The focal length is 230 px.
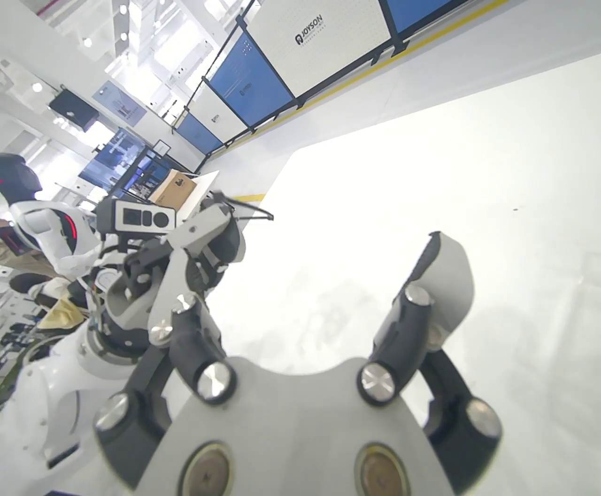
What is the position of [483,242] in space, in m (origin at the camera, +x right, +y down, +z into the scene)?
(0.195, 0.006, 0.229)

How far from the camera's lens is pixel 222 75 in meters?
2.963

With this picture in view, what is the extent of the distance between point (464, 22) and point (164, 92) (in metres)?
5.250

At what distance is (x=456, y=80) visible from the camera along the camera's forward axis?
129.8 centimetres

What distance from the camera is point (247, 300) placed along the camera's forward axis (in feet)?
1.439

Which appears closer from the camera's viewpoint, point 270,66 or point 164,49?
point 270,66

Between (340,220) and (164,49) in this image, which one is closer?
(340,220)

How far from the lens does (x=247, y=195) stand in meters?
2.403

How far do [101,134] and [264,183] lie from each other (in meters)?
4.032

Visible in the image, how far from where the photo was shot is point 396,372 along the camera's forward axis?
6.2 centimetres

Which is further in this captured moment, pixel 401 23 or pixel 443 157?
pixel 401 23

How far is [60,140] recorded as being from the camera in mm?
3630

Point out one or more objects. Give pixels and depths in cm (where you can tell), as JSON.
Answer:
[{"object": "zip tie", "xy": [253, 213]}, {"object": "cardboard box", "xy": [176, 185], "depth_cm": 154.7}]

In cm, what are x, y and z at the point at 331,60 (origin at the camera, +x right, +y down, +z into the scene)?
(29.2, -183.7, 219.5)

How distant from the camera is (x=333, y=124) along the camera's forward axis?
1988 mm

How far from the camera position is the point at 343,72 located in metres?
2.251

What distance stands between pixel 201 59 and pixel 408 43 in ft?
13.849

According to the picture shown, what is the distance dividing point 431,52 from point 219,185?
289.1 cm
